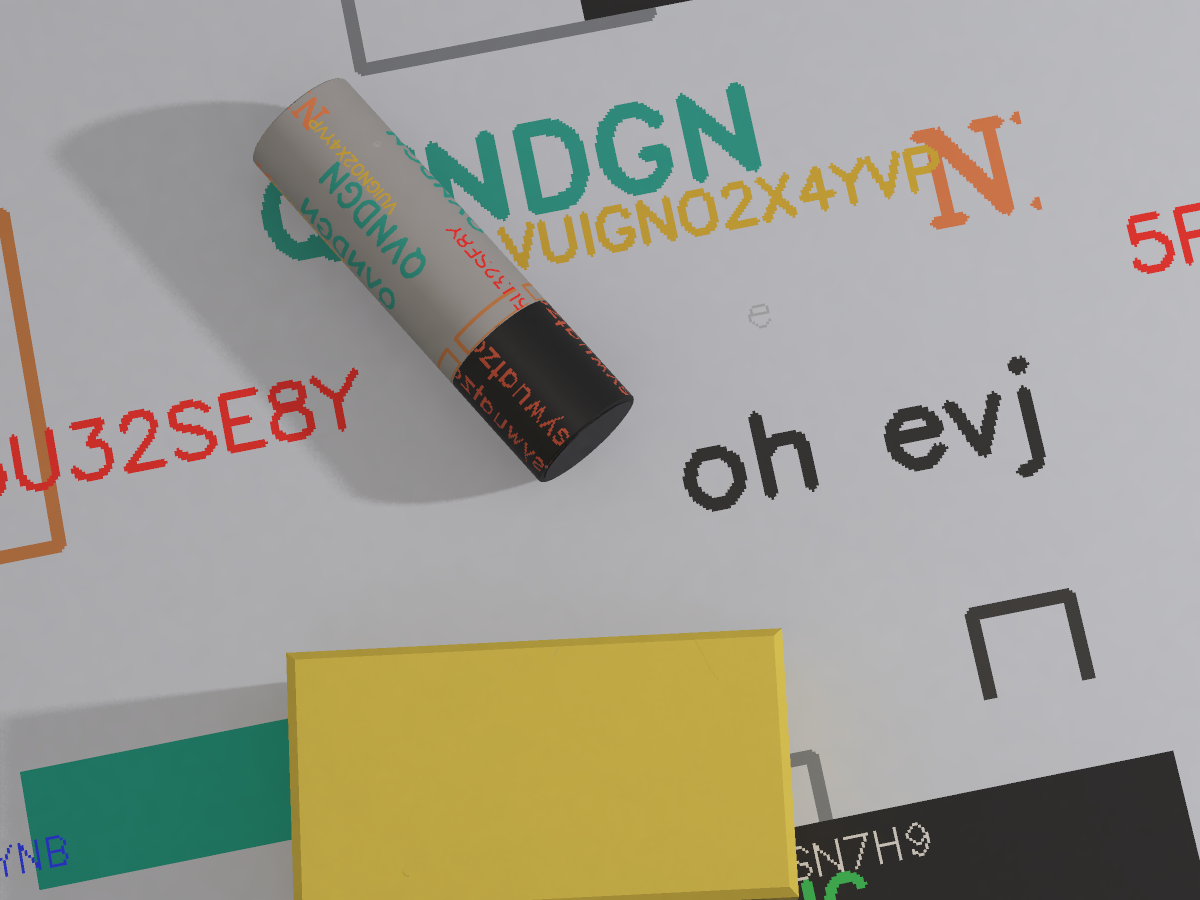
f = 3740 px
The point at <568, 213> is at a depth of 559 millimeters.
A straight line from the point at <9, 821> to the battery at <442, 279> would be 100 millimeters long.
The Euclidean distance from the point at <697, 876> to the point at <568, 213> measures 106 millimeters.
